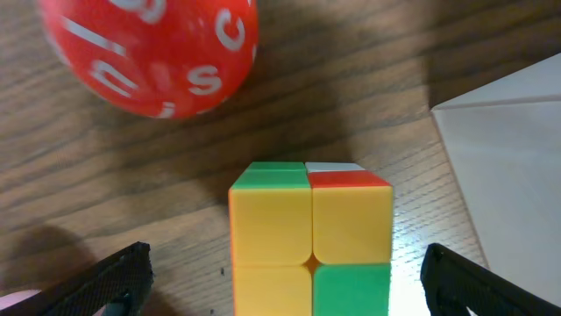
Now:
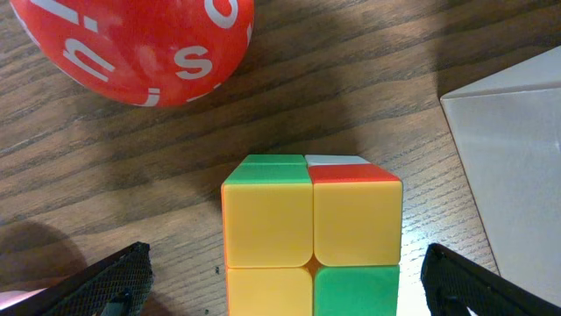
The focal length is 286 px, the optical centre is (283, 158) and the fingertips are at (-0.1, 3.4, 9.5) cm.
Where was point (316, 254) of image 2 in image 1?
[315, 254]
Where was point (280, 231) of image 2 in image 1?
[282, 231]
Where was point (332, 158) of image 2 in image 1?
[331, 165]
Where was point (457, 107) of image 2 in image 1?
[446, 118]
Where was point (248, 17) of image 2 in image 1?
[253, 38]
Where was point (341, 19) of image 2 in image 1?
[339, 36]
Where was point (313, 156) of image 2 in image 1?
[313, 163]
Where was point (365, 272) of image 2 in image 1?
[360, 270]
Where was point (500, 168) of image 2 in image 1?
[489, 175]
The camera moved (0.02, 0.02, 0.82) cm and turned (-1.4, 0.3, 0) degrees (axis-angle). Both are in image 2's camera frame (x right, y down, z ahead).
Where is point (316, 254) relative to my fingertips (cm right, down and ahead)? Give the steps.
In image 1: (315, 254)
Lens distortion: small
Without the rotation = (315, 254) rotated by (1.4, -0.3, 0) degrees = (313, 246)
Disparity in y = 246 - 254 = -8 px, too small to triangulate
Estimated depth ≈ 7.8 cm
Right of the camera = (x - centre x) · depth / focal length = (316 - 283) · 7.8 / 286 = 0.9 cm
Down from the camera = (y - centre y) · depth / focal length = (254 - 158) · 7.8 / 286 = 2.6 cm
From the fingertips = (right, down, depth) - fingertips = (0.9, 2.6, 7.8) - (-0.1, 3.4, 9.5) = (1.0, -0.8, -1.7) cm
Would closing now pinch that exact spot? maybe
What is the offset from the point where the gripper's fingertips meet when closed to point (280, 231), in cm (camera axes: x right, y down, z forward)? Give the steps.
In image 1: (282, 231)
Lens distortion: small
Without the rotation = (282, 231) rotated by (1.4, -0.3, 0) degrees = (281, 224)
Disparity in y = 224 - 231 = -7 px, too small to triangulate
Estimated depth ≈ 7.7 cm
Right of the camera = (x - centre x) · depth / focal length = (280 - 283) · 7.7 / 286 = -0.1 cm
Down from the camera = (y - centre y) · depth / focal length = (231 - 158) · 7.7 / 286 = 2.0 cm
From the fingertips = (right, down, depth) - fingertips = (-0.1, 2.0, 7.7) - (-0.1, 3.4, 9.5) = (0.0, -1.4, -1.8) cm
Would closing now pinch that exact spot? no
